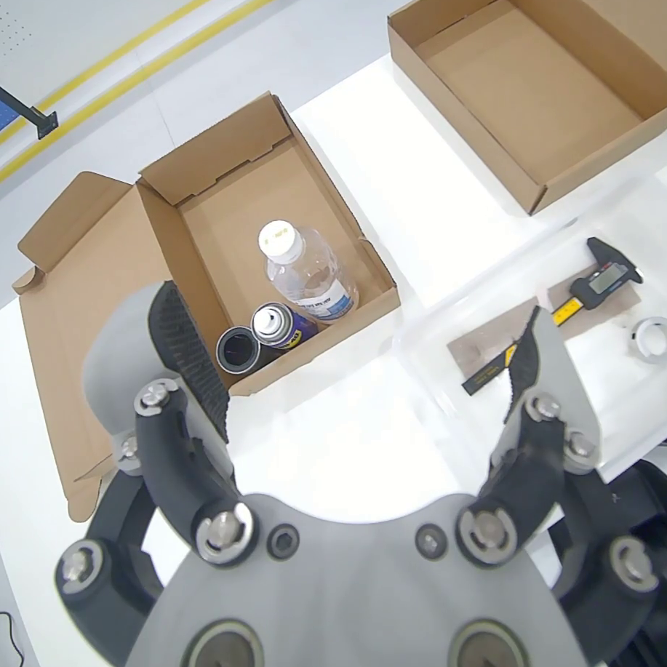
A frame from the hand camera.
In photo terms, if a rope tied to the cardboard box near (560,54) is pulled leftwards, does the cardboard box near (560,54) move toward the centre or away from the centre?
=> toward the centre
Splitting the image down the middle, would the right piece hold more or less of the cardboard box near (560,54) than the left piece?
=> more
